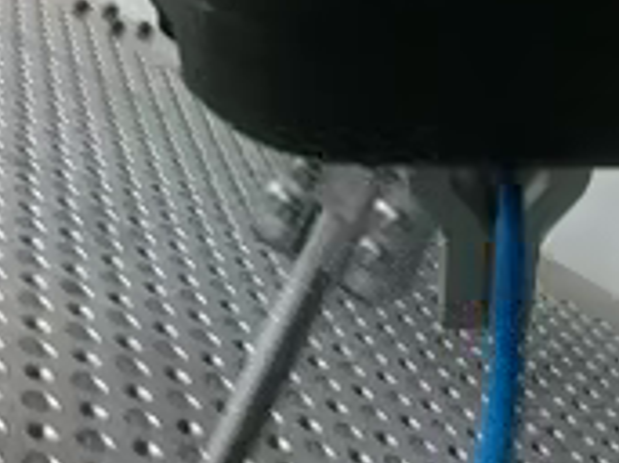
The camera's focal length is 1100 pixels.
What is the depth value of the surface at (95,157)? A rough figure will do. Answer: 49 centimeters.
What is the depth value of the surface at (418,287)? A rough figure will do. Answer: 50 centimeters.
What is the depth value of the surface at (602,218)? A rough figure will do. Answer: 109 centimeters.
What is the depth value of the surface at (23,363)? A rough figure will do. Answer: 32 centimeters.
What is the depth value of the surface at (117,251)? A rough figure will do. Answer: 41 centimeters.
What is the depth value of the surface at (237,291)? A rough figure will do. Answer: 42 centimeters.
